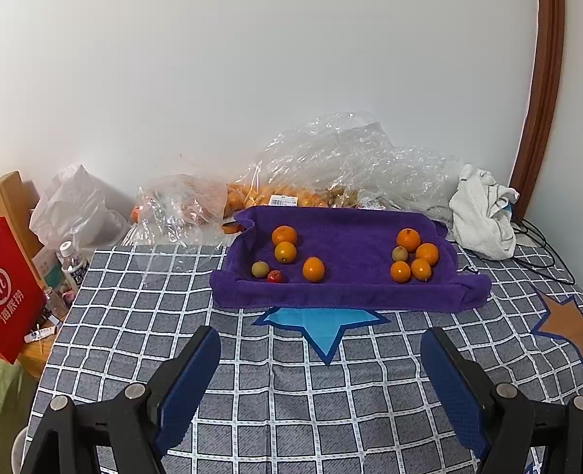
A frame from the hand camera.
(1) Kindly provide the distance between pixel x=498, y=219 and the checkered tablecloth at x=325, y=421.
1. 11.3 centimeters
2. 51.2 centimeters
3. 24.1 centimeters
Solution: 2
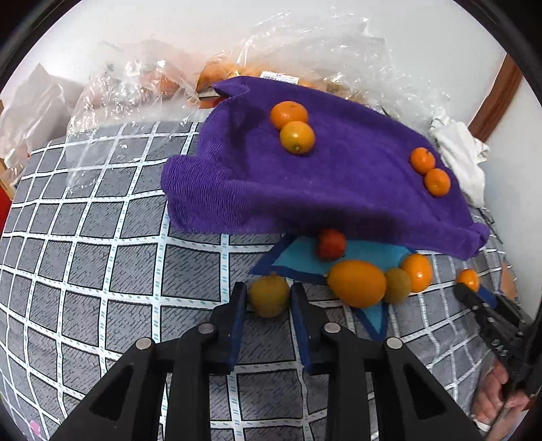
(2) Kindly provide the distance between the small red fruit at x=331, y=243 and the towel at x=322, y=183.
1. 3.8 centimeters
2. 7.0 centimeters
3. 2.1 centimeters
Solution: 2
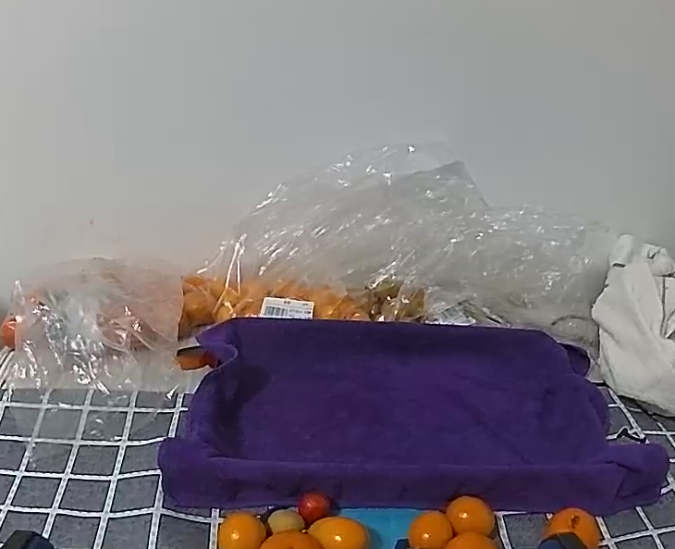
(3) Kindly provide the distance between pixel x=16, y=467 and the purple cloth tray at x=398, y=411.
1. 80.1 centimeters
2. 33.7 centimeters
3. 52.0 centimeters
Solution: 2
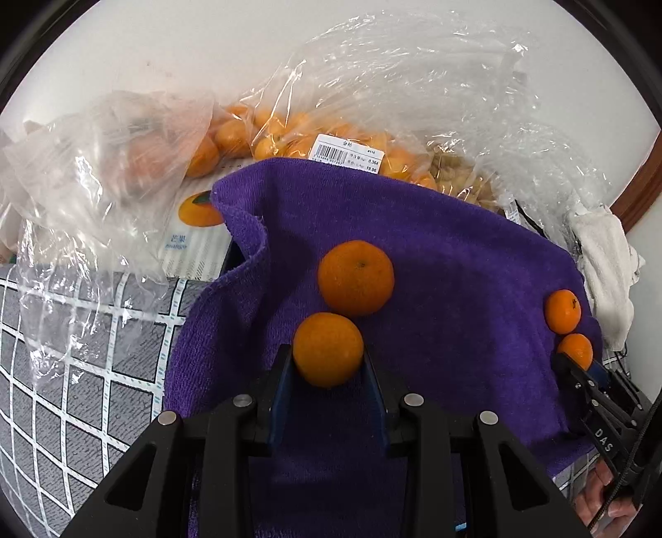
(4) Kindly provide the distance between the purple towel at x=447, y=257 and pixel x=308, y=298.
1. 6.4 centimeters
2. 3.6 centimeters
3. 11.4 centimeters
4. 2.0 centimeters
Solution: 3
